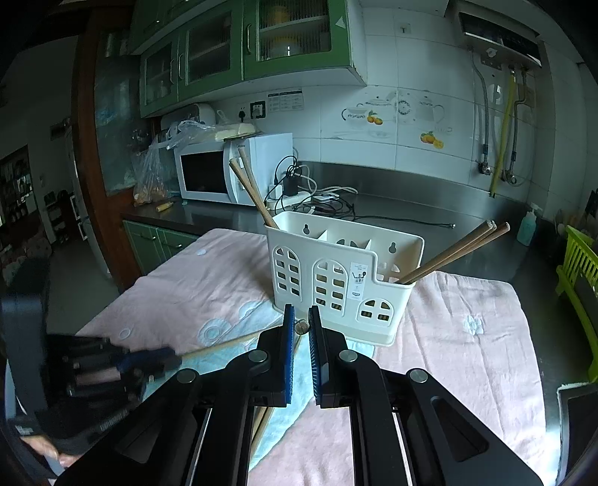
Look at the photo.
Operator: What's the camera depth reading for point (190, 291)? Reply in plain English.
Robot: Around 39.5 cm.
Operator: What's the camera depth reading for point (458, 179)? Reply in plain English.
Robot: Around 74.7 cm.
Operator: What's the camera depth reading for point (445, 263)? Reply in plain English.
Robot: Around 18.3 cm.
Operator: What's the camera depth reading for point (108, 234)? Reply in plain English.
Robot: Around 92.5 cm.
